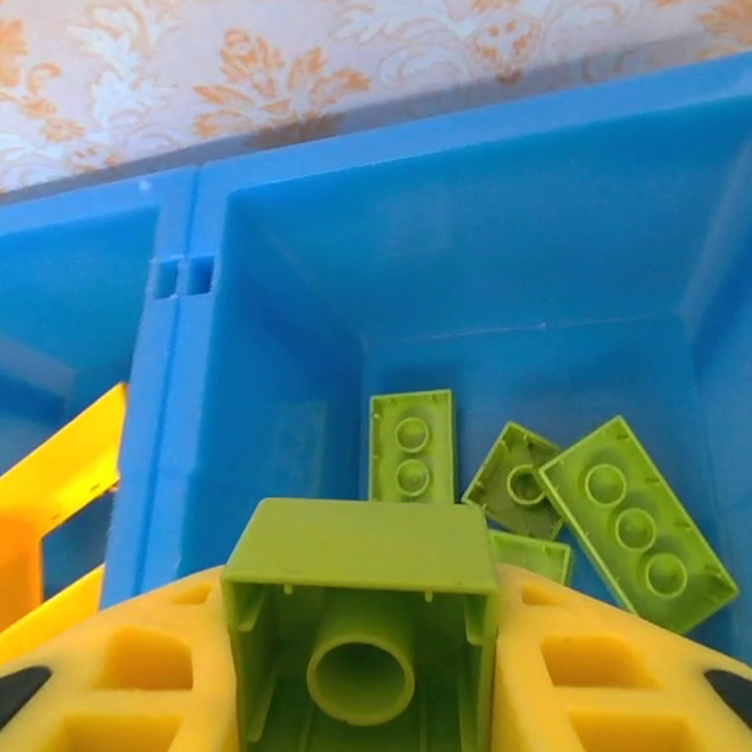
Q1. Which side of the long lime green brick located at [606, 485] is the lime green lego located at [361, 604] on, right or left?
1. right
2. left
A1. 2.

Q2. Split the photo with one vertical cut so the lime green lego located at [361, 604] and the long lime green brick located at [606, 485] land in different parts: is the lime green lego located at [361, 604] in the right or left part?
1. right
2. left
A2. 2.

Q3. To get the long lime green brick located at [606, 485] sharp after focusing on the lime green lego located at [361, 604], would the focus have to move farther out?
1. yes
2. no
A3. 1.

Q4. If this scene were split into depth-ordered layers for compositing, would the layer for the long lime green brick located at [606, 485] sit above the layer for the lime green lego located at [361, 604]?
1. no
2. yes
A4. 1.

